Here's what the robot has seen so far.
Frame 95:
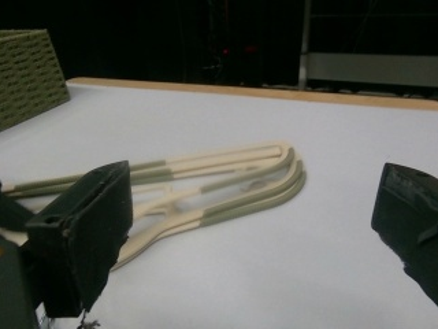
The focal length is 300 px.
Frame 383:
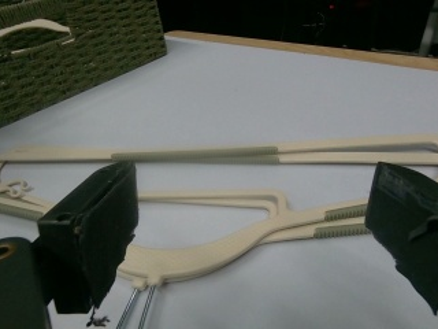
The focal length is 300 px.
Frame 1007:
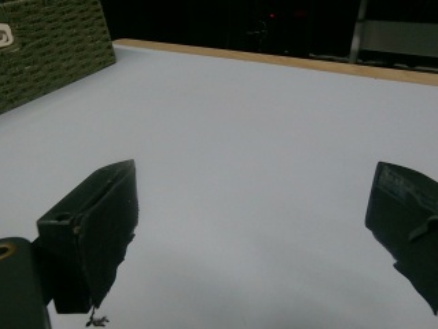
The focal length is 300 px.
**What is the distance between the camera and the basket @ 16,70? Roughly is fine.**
40 centimetres

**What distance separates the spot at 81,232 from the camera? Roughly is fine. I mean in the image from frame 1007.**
6 centimetres

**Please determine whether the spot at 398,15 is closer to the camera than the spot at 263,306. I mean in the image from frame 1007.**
no

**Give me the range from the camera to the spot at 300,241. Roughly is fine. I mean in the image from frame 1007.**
21 centimetres

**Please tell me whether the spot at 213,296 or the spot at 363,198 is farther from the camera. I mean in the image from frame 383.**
the spot at 363,198

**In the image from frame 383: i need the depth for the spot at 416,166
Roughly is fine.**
23 centimetres

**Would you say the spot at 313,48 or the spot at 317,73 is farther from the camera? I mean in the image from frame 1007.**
the spot at 313,48

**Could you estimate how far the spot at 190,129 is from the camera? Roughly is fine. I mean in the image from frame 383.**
31 centimetres

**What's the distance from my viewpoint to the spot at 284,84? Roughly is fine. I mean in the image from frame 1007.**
41 centimetres

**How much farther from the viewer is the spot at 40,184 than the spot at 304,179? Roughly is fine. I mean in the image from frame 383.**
4 centimetres

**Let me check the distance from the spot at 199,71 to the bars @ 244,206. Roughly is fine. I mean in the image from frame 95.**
170 centimetres

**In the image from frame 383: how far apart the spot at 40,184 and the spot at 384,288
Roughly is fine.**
28 centimetres

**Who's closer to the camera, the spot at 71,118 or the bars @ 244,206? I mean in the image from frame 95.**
the bars @ 244,206

